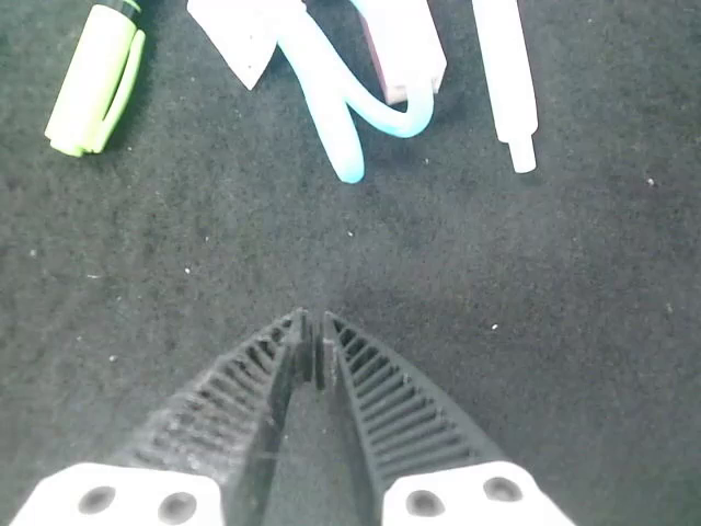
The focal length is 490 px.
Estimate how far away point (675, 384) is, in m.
0.15
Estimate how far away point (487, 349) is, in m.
0.15
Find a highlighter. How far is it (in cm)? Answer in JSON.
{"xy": [96, 77], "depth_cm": 14.9}
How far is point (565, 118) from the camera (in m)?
0.16
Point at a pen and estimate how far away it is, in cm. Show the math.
Pixel: (506, 77)
Endpoints: (488, 88), (531, 80)
Size in pixels = √((531 − 488)² + (88 − 80)²) = 44 px
True size ≈ 1.3 cm
Depth = focal length × true size / size in pixels = 490 × 1.3 / 44 = 14.5 cm
